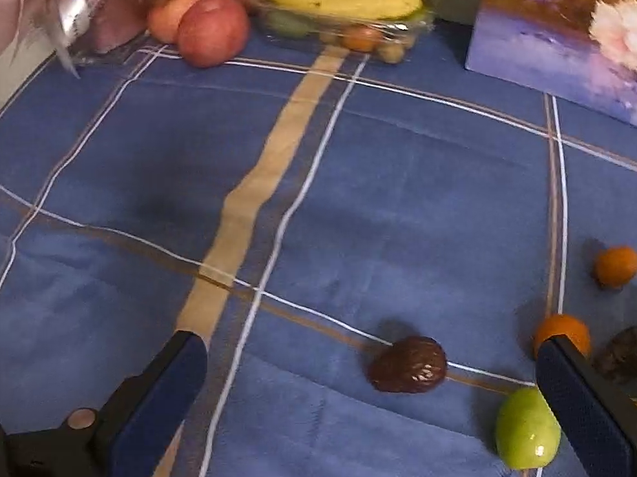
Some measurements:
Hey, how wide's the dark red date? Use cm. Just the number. 4.5
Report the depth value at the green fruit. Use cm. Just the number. 17.9
